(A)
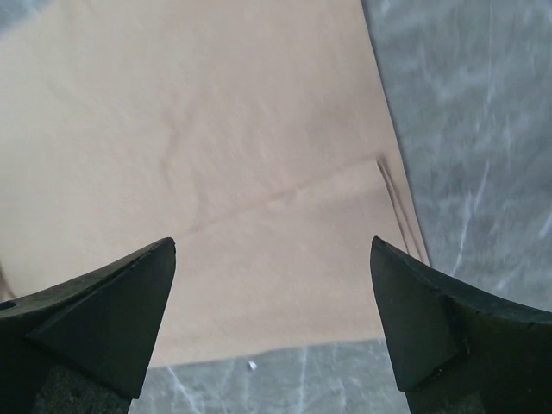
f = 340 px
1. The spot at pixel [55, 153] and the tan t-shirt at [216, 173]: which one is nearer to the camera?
the tan t-shirt at [216, 173]
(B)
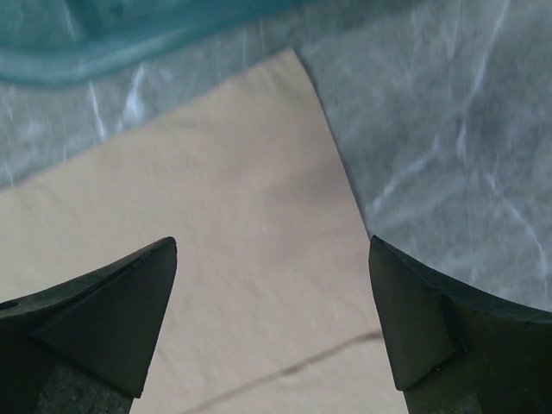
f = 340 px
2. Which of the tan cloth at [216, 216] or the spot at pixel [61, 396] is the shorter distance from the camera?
the spot at pixel [61, 396]
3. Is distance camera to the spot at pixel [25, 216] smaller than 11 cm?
no
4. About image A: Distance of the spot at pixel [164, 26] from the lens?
25.7 cm
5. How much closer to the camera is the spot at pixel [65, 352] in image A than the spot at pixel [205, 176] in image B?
15.9 cm
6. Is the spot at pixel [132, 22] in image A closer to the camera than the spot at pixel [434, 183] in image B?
no
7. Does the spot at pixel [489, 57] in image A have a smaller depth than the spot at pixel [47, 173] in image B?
yes
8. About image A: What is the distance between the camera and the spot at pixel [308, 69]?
23.3 cm
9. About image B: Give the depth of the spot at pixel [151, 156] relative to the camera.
23.4 cm
